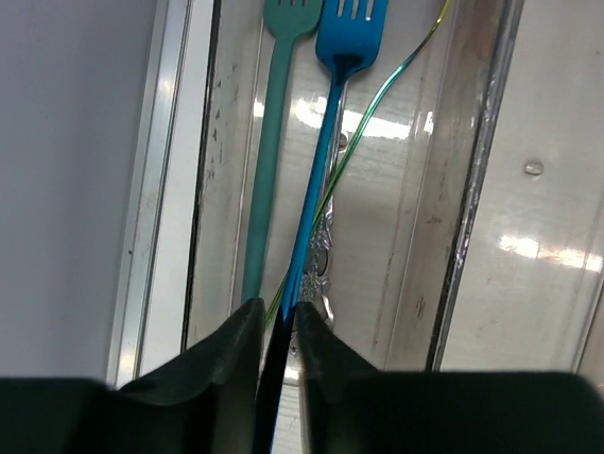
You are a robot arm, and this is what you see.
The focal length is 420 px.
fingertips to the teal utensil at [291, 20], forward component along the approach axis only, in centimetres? 9.3 centimetres
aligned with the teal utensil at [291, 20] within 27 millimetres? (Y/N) N
